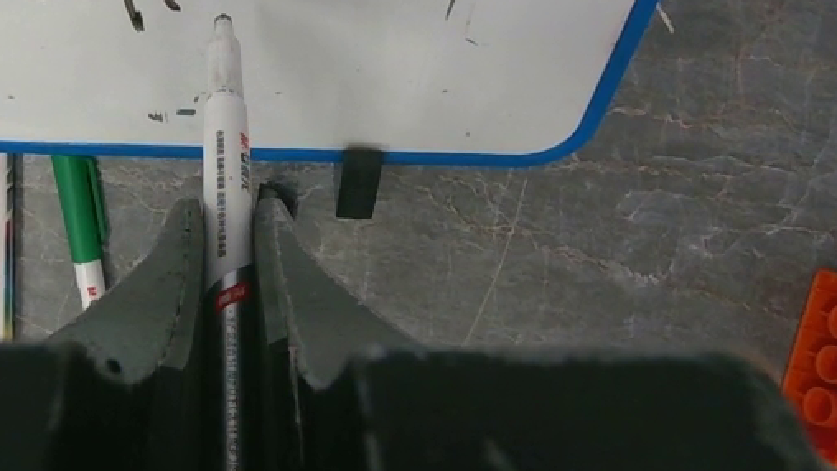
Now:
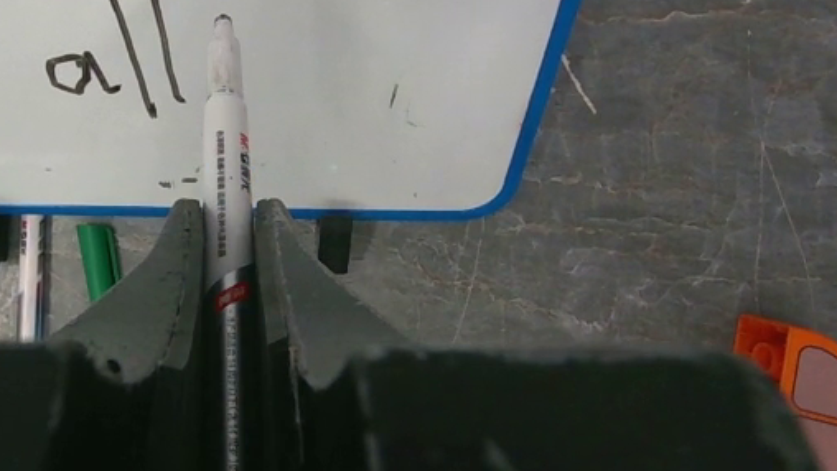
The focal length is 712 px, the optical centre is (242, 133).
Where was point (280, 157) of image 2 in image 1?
[299, 86]
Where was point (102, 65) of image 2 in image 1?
out of view
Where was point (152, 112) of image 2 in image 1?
[137, 23]
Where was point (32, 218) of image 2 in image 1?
out of view
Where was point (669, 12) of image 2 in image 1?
out of view
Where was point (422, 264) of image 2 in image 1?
[456, 206]
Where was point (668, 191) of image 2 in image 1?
[749, 127]
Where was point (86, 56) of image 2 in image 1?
out of view
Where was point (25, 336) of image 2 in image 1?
out of view
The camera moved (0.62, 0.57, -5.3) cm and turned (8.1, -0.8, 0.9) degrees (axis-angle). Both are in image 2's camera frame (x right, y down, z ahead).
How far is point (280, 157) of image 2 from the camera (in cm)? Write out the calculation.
In image 1: (299, 86)
Lens distortion: small
With the camera's turn undone = (299, 86) rotated by (-8.1, 0.8, -0.9) degrees = (309, 186)
Disparity in x = 309 - 280 = 29 px
Pixels from centre = 309 - 242 = 67 px
Depth = (focal length * move right - pixels from centre * move ahead) / disparity = (712 * 0.62 - 67 * (-5.3)) / 29 = (441.44 - (-355.1)) / 29 = 796.54 / 29 = 27.5 cm
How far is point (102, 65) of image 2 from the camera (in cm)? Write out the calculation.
In image 1: out of view, so can't triangulate
Depth by eye ~ 24.9 cm
